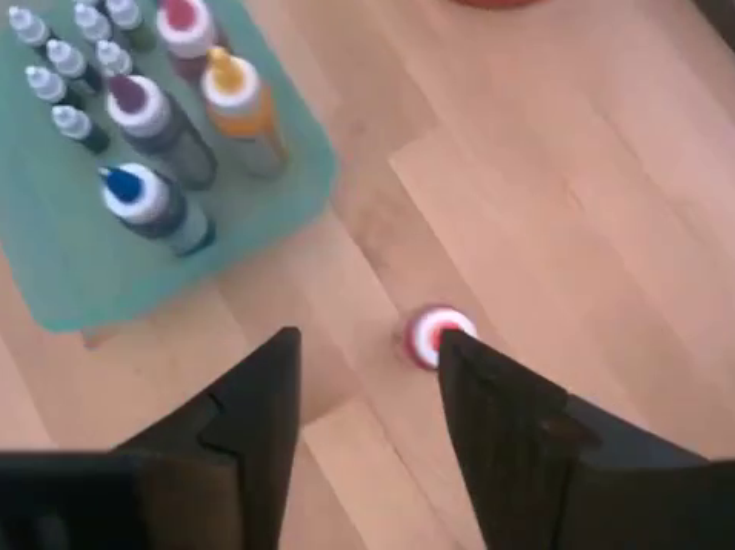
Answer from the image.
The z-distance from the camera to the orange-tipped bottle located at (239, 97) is 24.1 cm.
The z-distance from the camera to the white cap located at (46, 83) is 31.2 cm.
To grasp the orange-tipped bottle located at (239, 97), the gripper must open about 3.2 cm.
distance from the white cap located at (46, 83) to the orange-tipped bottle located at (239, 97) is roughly 15.5 cm
